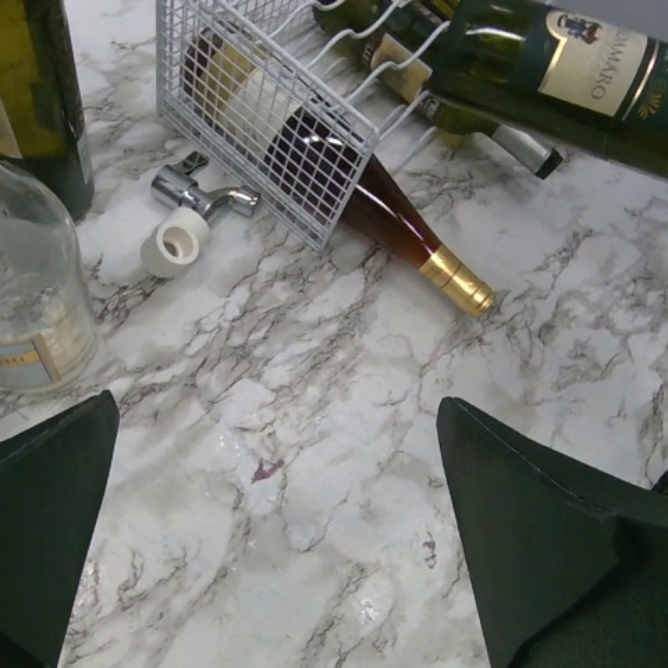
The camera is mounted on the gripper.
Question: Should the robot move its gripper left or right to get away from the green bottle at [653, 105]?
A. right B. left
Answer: B

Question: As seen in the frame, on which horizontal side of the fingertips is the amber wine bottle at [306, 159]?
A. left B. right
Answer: B

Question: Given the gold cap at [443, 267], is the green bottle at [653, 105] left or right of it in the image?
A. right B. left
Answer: A

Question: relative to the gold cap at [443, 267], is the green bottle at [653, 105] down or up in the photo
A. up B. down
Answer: A

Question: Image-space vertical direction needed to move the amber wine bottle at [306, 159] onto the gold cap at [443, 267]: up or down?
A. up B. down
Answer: B

